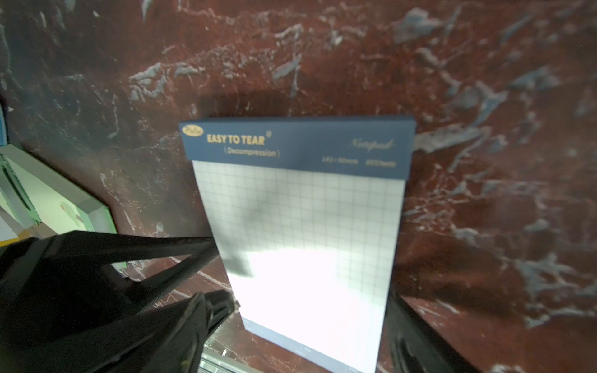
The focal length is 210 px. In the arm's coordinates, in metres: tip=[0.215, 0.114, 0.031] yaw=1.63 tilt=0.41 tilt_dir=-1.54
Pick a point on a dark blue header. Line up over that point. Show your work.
Dark blue header: pixel (272, 149)
Where the gripper would land: (304, 280)
Error right in the picture ≈ -0.013 m
Error up in the picture ≈ 0.064 m
Picture right, in the arm's axes = (cos(yaw), sin(yaw)) = (cos(1.63), sin(1.63)) = (-0.059, 0.998)
Picture up, in the arm's axes = (-sin(yaw), cos(yaw)) = (-0.998, -0.059)
Move = error right * picture right + error up * picture up = -0.013 * (-0.059, 0.998) + 0.064 * (-0.998, -0.059) = (-0.063, -0.017) m
Target = tip + move = (0.215, 0.114) + (-0.063, -0.017) = (0.152, 0.097) m
Length of the move = sqrt((-0.063)^2 + (-0.017)^2) = 0.065 m
Already lined up (within 0.02 m)? 0.065 >= 0.02, so no
